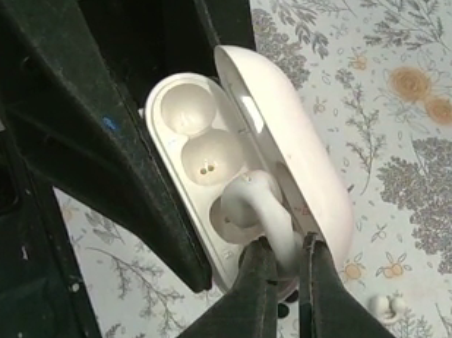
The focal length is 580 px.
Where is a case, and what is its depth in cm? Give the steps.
Location: (214, 132)
Edges: (183, 198), (320, 138)
Span in the image = √((320 - 183)² + (198 - 138)²) = 150 px
Actual span ≈ 3.9 cm
Depth = focal length · actual span / span in the image = 580 · 3.9 / 150 = 15.1 cm
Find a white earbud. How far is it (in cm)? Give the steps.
Location: (249, 201)
Edges: (233, 181), (299, 245)
Span in the image = √((299 - 233)² + (245 - 181)²) = 92 px
Actual span ≈ 2.3 cm
Depth = focal length · actual span / span in the image = 580 · 2.3 / 92 = 14.5 cm
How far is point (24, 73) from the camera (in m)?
0.164
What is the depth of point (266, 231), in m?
0.137
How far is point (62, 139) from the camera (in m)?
0.165
